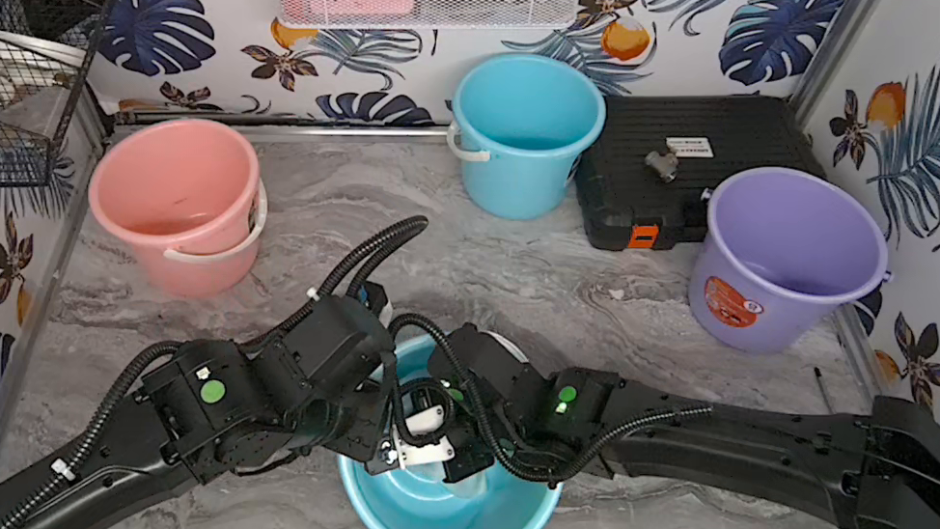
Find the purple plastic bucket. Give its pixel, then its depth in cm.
(781, 249), 88.2 cm
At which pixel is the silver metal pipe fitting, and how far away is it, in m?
(666, 165), 1.077 m
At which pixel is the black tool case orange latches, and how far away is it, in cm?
(645, 179), 108.2 cm
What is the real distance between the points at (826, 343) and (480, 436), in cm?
61.8
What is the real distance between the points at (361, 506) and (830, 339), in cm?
72.8
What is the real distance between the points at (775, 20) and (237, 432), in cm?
102.3
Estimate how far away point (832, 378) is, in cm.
96.2
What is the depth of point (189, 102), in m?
1.287
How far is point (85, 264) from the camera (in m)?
1.083
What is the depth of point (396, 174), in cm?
118.5
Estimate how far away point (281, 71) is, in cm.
119.2
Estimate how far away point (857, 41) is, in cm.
107.4
